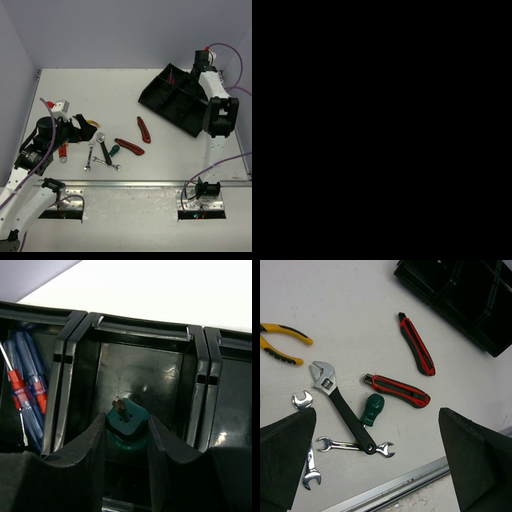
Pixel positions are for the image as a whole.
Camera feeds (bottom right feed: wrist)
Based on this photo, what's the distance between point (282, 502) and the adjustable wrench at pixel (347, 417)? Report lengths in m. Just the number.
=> 0.252
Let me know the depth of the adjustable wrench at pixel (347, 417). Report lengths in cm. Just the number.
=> 35.2
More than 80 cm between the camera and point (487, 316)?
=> no
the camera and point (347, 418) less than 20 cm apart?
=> no
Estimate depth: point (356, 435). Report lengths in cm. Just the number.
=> 35.3
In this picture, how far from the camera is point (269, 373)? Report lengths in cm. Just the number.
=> 32.2
